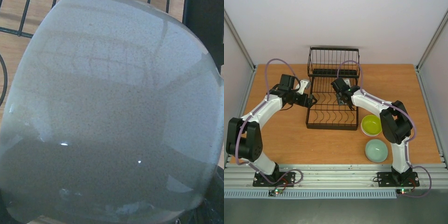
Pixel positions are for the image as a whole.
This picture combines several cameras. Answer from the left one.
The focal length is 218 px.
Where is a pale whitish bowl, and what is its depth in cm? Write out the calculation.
Position in the image: (117, 108)
Opposite edges: (9, 91), (221, 148)
Size in the image = sqrt((221 - 9)^2 + (148 - 91)^2) = 220 px
Physical size: about 7.1 cm
Distance from the camera = focal length * physical size / size in the image = 218 * 7.1 / 220 = 7.0 cm
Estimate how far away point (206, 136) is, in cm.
7.1
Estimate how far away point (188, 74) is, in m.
0.075
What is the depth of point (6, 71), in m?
0.167
